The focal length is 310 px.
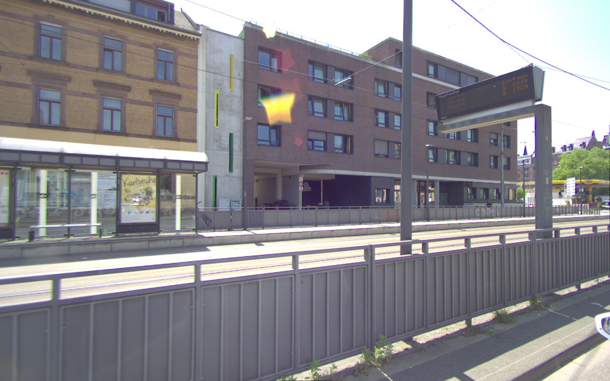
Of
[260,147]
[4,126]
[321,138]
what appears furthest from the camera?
[321,138]

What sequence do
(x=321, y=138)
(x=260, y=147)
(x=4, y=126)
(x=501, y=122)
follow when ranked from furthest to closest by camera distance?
1. (x=321, y=138)
2. (x=260, y=147)
3. (x=4, y=126)
4. (x=501, y=122)

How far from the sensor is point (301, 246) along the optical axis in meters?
10.8

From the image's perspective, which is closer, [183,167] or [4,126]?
[183,167]

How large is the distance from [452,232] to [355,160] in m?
15.1

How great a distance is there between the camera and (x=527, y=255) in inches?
161

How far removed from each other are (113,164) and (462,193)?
124 feet

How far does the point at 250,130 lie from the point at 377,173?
13465mm

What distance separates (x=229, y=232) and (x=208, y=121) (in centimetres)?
1319

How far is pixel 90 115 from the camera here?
18.9m

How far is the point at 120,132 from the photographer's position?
64.5 feet

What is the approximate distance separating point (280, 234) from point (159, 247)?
428 centimetres

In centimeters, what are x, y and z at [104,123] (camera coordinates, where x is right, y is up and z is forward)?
(-1282, 421, 1979)

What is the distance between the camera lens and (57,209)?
17979 millimetres

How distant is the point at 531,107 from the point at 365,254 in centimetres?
590

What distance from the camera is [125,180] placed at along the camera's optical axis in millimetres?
11393

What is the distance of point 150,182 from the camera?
465 inches

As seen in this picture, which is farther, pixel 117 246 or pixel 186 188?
pixel 186 188

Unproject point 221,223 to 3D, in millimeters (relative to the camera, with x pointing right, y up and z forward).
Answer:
(-3619, -1239, 13252)

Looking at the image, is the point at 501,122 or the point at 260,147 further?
the point at 260,147

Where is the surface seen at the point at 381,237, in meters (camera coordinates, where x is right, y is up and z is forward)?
(3.07, -1.81, 13.02)

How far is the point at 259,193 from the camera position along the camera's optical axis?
36865 mm

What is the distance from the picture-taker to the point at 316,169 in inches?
1089
